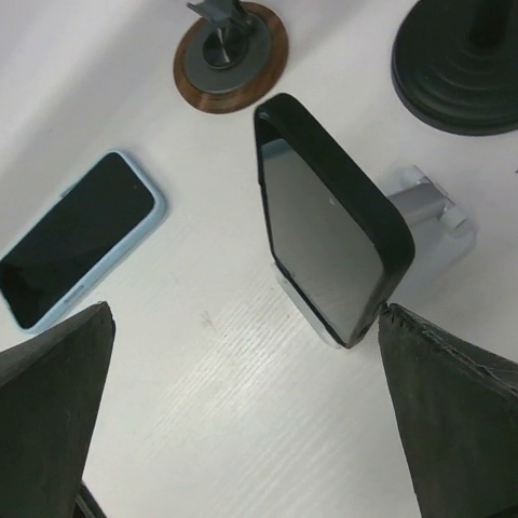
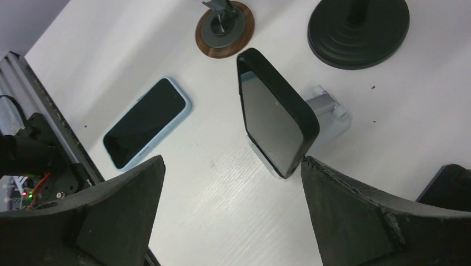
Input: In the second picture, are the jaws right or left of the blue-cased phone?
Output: right
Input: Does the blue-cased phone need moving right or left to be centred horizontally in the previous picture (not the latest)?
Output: right
